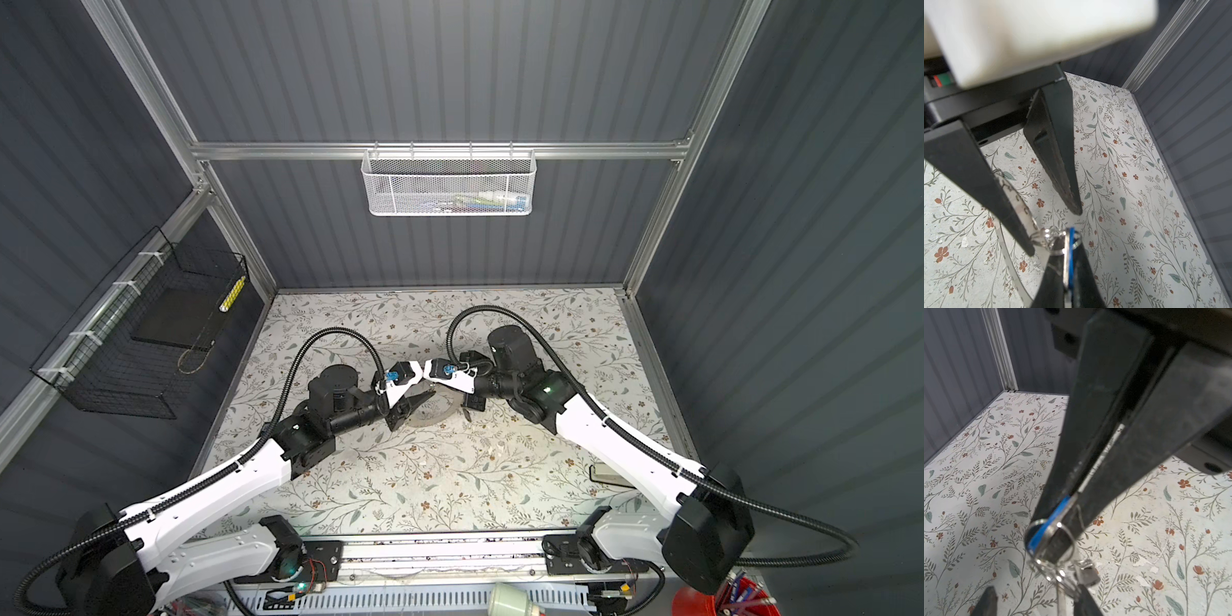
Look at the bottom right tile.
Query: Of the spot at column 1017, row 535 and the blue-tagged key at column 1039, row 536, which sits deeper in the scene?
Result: The spot at column 1017, row 535.
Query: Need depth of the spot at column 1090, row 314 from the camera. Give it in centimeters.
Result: 7.9 centimeters.
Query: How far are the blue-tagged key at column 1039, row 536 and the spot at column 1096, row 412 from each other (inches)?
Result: 1.6 inches.
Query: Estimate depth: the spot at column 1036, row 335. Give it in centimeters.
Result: 68.6 centimeters.
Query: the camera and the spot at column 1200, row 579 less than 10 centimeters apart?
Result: Nope.
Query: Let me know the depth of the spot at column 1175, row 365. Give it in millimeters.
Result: 67 millimeters.
